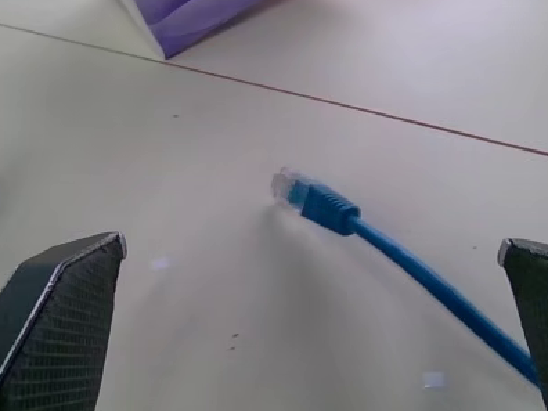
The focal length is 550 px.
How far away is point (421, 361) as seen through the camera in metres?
0.145

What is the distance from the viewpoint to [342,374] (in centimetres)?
14.6

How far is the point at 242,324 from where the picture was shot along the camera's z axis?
16.0 centimetres

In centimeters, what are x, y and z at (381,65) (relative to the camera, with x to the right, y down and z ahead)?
(4.6, -6.0, 24.1)

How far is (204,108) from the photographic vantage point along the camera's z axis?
23.5 cm

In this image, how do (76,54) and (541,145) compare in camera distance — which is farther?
(76,54)

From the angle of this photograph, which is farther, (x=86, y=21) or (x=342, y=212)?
(x=86, y=21)

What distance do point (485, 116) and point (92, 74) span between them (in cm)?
17.9

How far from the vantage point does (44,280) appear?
71 mm

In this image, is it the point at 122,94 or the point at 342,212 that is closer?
the point at 342,212

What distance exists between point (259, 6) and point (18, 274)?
0.240 m

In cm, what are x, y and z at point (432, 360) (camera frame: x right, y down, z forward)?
(4.1, 4.1, 14.5)

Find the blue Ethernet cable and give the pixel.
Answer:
(425, 278)

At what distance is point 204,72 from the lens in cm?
25.3

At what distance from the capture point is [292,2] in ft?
0.922

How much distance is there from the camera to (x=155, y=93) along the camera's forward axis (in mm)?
247

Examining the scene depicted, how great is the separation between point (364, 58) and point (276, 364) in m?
0.150
